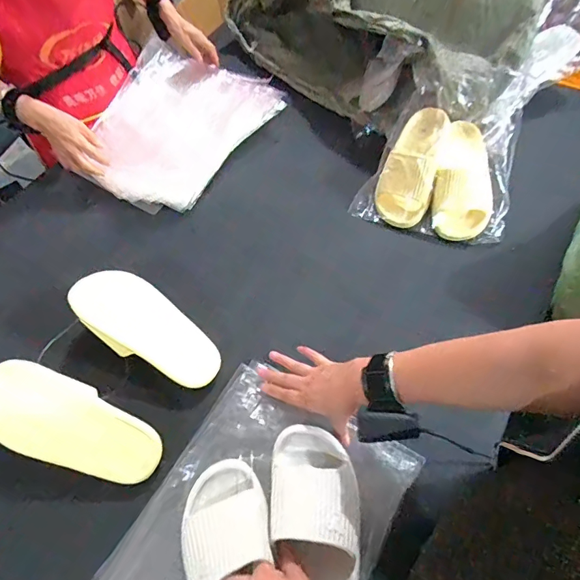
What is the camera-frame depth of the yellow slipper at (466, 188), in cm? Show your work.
Edges: (472, 122), (455, 241)
True span parallel to the image plane ≈ 22.2 cm
Apparent span = √((472 - 455)² + (241 - 122)²) = 120 px
Focal length ≈ 420 px
Depth = focal length × true span / apparent span = 420 × 22.2 / 120 = 77.7 cm
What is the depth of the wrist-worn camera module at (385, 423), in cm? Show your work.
Edges: (356, 426), (420, 426)
True span parallel to the image plane ≈ 7.4 cm
Apparent span = 420 - 356 = 64 px
Depth = focal length × true span / apparent span = 420 × 7.4 / 64 = 48.6 cm
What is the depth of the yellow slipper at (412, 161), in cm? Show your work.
Edges: (428, 107), (396, 227)
True span parallel to the image plane ≈ 23.3 cm
Apparent span = √((428 - 396)² + (227 - 107)²) = 124 px
Depth = focal length × true span / apparent span = 420 × 23.3 / 124 = 78.9 cm
